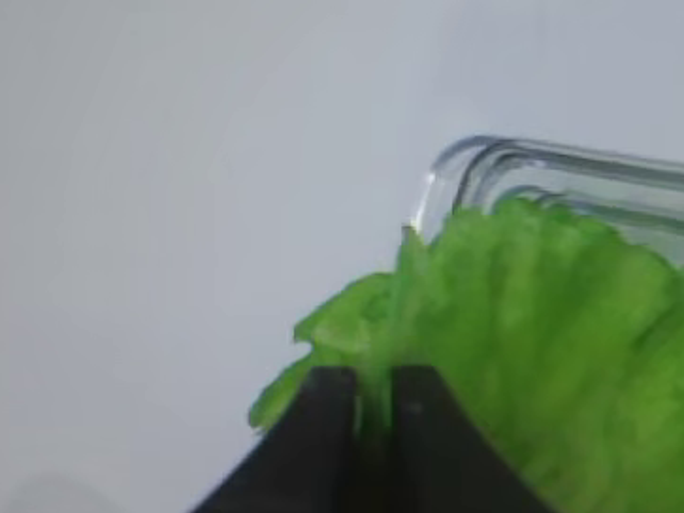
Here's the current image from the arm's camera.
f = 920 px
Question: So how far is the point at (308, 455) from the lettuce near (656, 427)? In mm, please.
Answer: ~88 mm.

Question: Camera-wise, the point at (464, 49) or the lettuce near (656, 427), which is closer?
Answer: The lettuce near (656, 427).

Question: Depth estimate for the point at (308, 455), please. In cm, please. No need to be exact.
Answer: ~9 cm.

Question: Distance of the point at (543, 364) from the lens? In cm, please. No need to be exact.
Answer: ~16 cm.

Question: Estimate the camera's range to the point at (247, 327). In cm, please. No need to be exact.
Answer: ~28 cm.

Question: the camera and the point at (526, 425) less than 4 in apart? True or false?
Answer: False.

